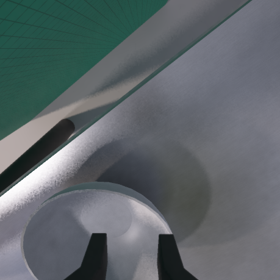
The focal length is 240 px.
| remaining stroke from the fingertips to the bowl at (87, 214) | 17 centimetres. |
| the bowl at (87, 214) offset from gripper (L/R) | 7 centimetres to the left. |
